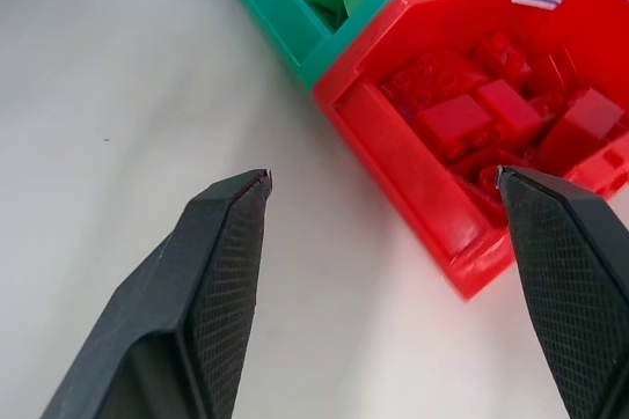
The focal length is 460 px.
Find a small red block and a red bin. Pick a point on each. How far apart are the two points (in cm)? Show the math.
Small red block: at (518, 119), depth ≈ 21.7 cm
Red bin: at (621, 87), depth ≈ 26.5 cm
Gap in the image plane ≈ 7.9 cm
Depth gap = 26.5 − 21.7 = 4.8 cm
Straight-line distance = √(gap in the image plane² + depth gap²) = √(7.9² + 4.8²) = 9.2 cm
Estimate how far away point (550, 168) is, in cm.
22.0
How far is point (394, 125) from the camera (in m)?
0.202
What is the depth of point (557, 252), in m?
0.075
